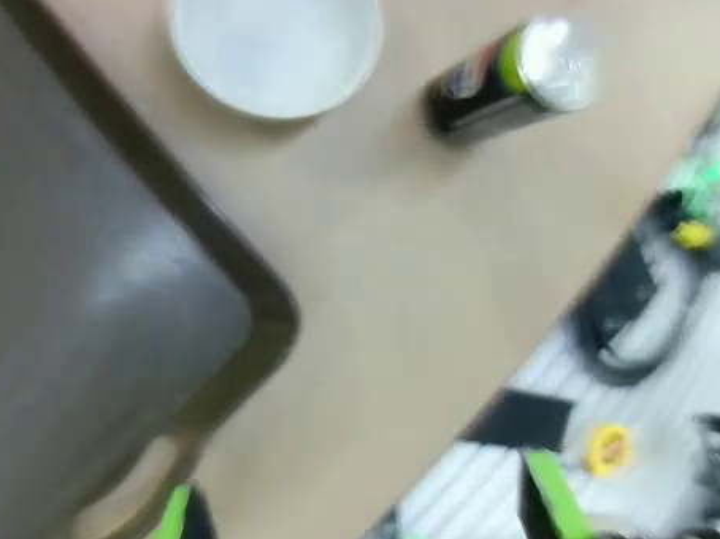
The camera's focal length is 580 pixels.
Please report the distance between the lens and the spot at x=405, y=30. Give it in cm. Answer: Roughly 32 centimetres.
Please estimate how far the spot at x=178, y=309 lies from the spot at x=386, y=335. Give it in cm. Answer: They're about 12 centimetres apart.
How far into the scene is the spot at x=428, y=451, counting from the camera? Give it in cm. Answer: 35 centimetres.
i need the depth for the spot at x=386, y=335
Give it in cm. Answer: Depth: 33 centimetres.
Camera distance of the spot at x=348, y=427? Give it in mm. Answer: The camera is 331 millimetres from the spot at x=348, y=427.
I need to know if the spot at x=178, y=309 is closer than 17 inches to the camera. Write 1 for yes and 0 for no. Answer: 1
